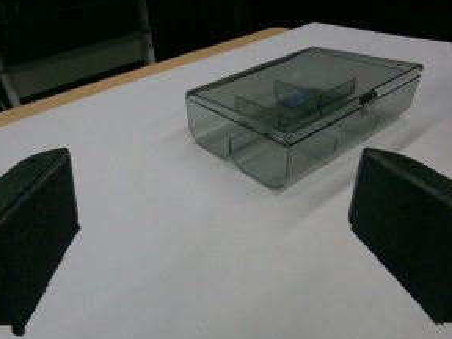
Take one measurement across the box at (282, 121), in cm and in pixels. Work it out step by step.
Real size ≈ 20.7 cm
Edges: (208, 148), (419, 72)
Size in pixels = √((419 - 208)² + (148 - 72)²) = 224 px
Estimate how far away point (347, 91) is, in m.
0.327
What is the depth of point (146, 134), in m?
0.363
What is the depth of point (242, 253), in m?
0.221
